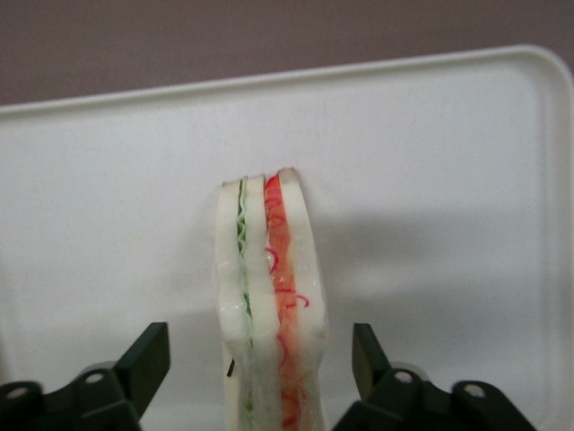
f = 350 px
For a straight-on approach to the tray near x=430, y=179, shift the end effector 4 in to the right and 3 in up.
Aiming the end effector at the sandwich near x=269, y=269 requires, in the camera image, a move up.
